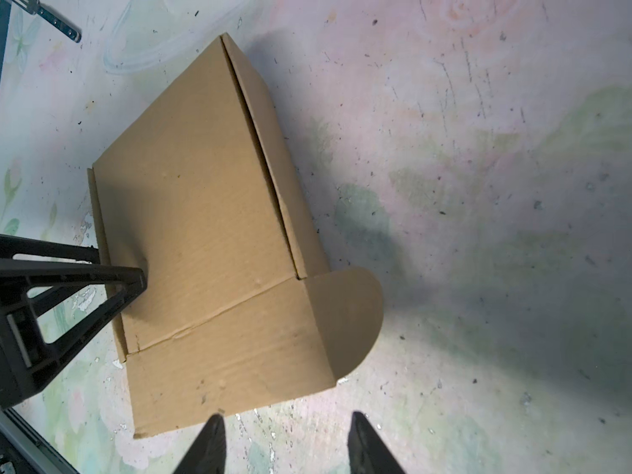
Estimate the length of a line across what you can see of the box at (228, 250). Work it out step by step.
Physical size ≈ 20.2 cm
Edges: (182, 73), (268, 404)
Size in pixels = √((268 - 182)² + (404 - 73)²) = 342 px
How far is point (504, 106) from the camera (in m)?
0.152
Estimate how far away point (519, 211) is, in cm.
14.6
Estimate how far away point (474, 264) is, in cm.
15.4
